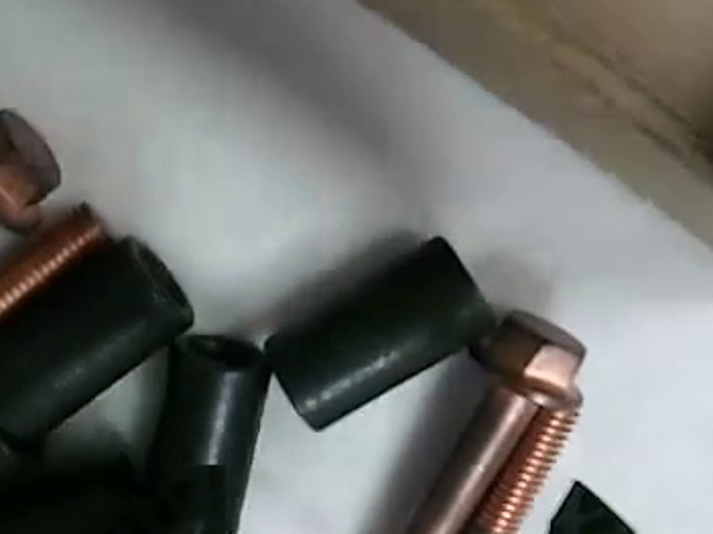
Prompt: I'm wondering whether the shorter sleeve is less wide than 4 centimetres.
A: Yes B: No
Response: A

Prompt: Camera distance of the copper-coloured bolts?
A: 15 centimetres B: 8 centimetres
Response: A

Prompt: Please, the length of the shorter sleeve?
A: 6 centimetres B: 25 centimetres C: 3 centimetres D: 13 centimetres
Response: C

